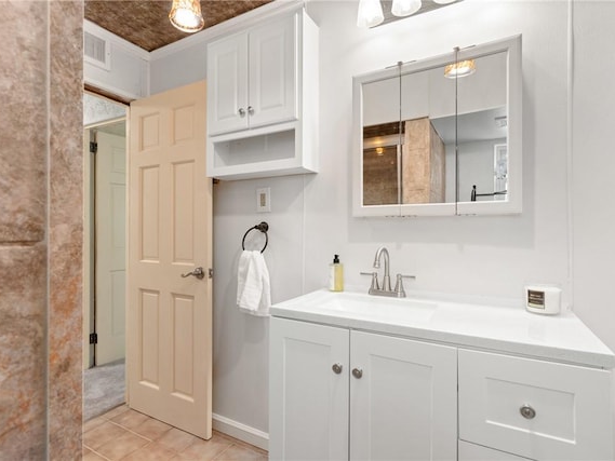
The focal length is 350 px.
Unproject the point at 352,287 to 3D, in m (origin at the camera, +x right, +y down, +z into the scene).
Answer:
(0.23, 0.29, 1.76)

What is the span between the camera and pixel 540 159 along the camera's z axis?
1.39 m

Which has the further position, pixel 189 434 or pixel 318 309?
pixel 189 434

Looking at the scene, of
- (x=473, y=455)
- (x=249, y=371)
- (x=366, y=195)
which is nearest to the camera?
(x=473, y=455)

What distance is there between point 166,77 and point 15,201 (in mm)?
2546

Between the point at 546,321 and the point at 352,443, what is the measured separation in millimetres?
815

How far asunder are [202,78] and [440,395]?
2.25m

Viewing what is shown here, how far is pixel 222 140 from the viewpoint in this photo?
1.96m

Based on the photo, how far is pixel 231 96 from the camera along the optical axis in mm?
1911

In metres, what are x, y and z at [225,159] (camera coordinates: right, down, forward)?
(-0.49, -0.42, 2.06)

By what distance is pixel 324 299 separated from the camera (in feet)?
5.29

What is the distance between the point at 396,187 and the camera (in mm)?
1633

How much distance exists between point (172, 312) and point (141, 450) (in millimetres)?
768

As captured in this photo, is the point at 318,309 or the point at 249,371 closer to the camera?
the point at 318,309

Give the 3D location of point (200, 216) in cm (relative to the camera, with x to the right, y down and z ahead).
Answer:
(-64, -8, 208)

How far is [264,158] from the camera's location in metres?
2.03

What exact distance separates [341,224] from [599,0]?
1.34 metres

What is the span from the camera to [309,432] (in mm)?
1344

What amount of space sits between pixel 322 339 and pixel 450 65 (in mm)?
1266

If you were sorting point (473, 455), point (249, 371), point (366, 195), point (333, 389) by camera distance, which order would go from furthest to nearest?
point (249, 371) → point (366, 195) → point (333, 389) → point (473, 455)

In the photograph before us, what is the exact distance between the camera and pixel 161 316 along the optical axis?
2.25 metres

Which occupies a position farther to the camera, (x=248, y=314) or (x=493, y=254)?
(x=248, y=314)

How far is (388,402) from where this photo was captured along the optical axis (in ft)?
3.88
